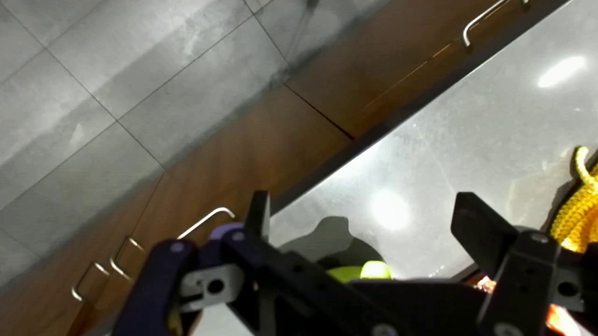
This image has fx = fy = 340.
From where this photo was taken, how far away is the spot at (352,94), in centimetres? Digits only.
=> 67
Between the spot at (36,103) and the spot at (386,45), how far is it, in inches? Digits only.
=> 48
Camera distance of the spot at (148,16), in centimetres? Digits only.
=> 120
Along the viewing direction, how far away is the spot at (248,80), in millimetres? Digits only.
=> 1329
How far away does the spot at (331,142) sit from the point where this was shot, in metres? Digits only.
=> 0.55
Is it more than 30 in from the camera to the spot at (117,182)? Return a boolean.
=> True
